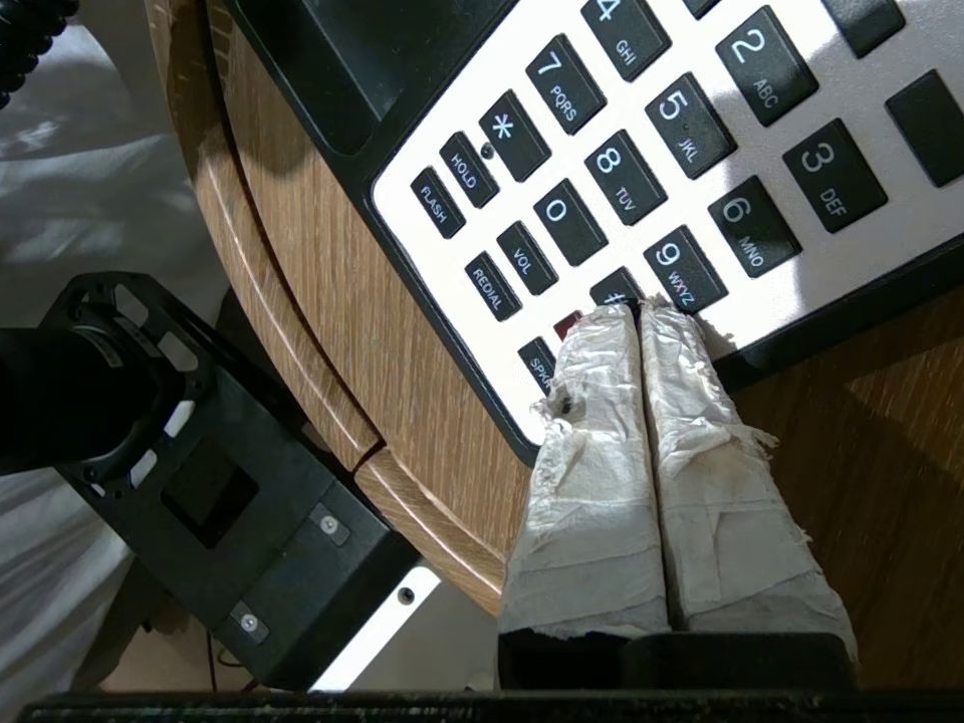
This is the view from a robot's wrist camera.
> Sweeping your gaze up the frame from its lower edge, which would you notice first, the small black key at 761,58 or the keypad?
The keypad.
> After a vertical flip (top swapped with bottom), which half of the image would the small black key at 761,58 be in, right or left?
Right.
